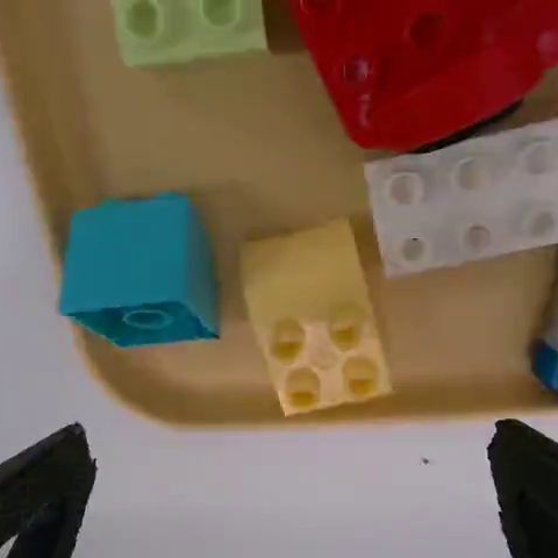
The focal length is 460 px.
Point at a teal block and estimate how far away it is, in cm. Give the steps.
Location: (135, 259)
Opposite edges: (61, 278), (213, 263)
Apparent size = √((213 - 61)² + (278 - 263)²) = 153 px
Actual size ≈ 3.9 cm
Depth = focal length · actual size / apparent size = 460 · 3.9 / 153 = 11.7 cm
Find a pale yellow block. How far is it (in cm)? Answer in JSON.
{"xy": [321, 315], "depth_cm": 12.0}
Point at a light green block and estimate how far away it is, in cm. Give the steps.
Location: (188, 23)
Opposite edges: (115, 33), (265, 33)
Apparent size = 265 - 115 = 150 px
Actual size ≈ 3.2 cm
Depth = focal length · actual size / apparent size = 460 · 3.2 / 150 = 9.8 cm
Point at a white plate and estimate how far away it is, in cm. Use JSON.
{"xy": [507, 187], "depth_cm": 10.9}
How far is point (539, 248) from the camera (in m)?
0.125
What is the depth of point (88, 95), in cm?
11.9
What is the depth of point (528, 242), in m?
0.114
